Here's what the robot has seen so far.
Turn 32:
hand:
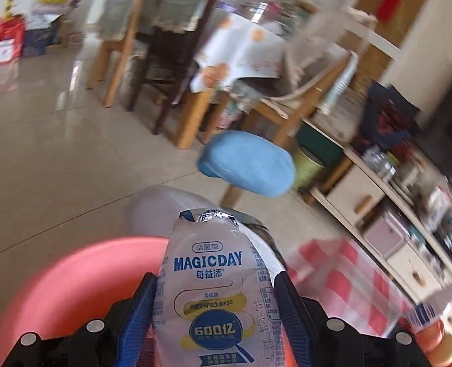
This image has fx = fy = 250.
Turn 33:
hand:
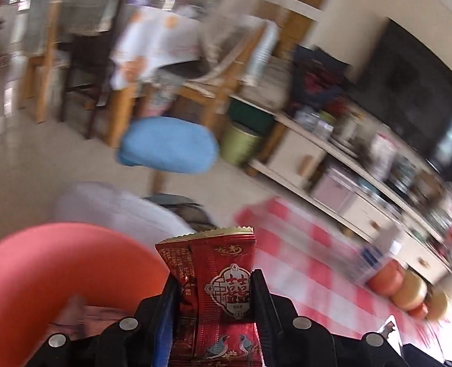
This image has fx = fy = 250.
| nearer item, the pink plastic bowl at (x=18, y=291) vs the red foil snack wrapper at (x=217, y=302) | The red foil snack wrapper |
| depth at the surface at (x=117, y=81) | 40.2 in |
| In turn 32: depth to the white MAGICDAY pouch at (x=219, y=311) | 3.5 in |
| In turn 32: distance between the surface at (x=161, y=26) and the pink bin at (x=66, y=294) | 49.1 in |
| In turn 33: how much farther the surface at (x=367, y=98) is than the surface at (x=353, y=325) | 41.1 in |
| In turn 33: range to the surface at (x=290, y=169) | 56.8 in |
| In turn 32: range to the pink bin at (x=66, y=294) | 5.6 in |
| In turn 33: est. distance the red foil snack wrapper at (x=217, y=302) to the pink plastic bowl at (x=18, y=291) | 8.2 in |
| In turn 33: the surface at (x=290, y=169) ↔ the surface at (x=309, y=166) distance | 5.0 in |
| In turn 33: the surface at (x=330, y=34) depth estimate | 51.0 in |
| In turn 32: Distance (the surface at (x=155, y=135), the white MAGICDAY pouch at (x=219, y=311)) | 53.7 in |
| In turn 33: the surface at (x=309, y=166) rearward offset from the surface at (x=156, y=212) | 42.6 in |
